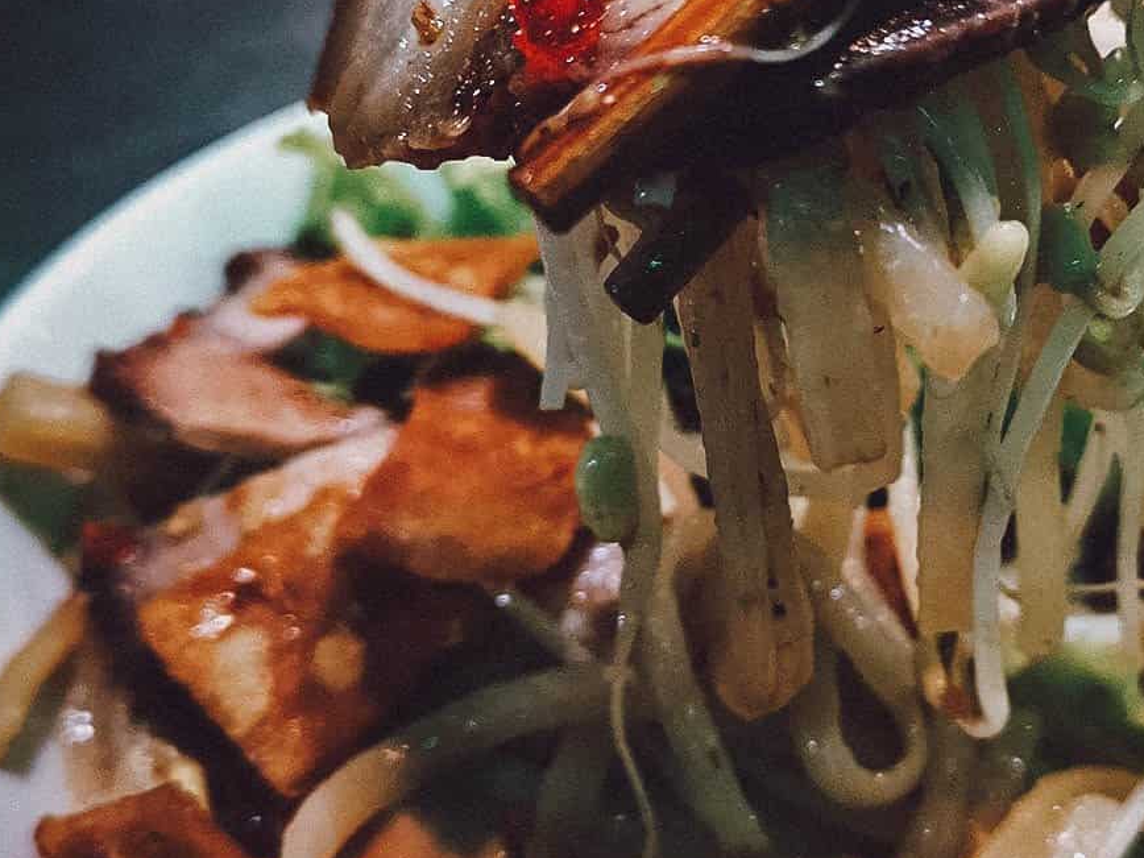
How far does the camera sit from the surface at (622, 411)?
20 cm.
distance camera the golden brown meat slice at (299, 637)
22 cm.
Distance from camera: which is greater, the surface at (1118, 808) or the surface at (969, 135)?
The surface at (1118, 808).
